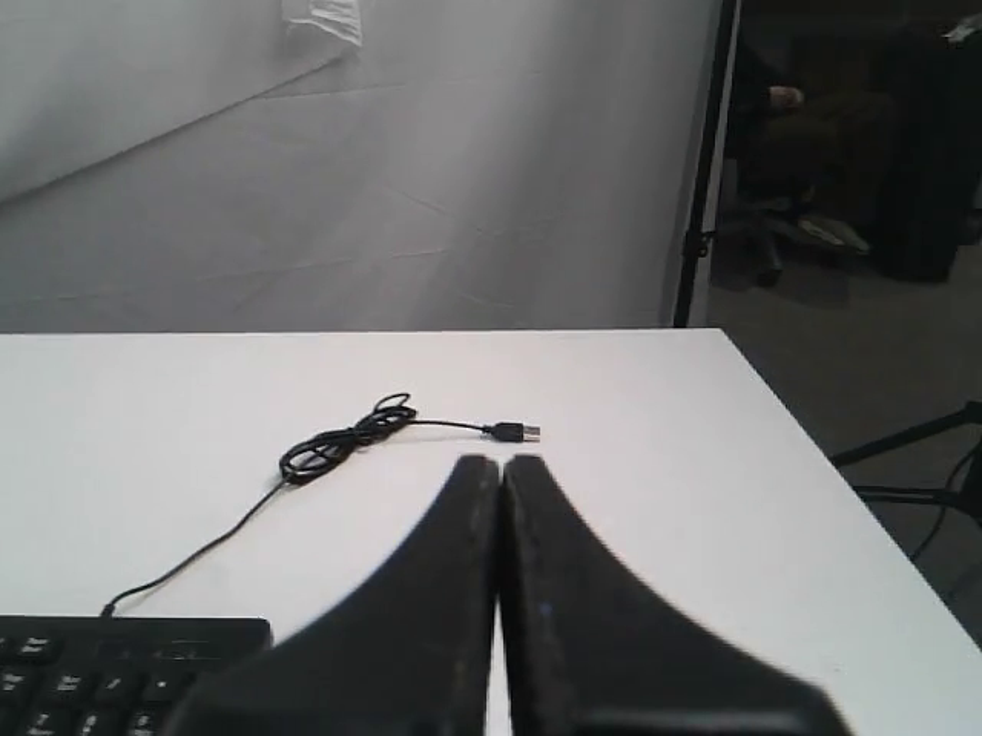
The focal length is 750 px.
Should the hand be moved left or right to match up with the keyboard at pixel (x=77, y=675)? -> left
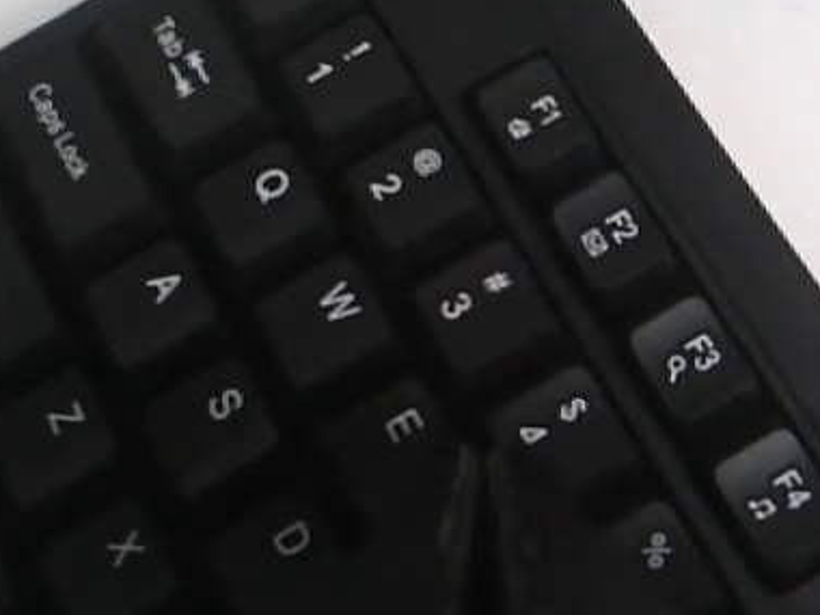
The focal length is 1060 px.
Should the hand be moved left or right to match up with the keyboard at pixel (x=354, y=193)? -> left
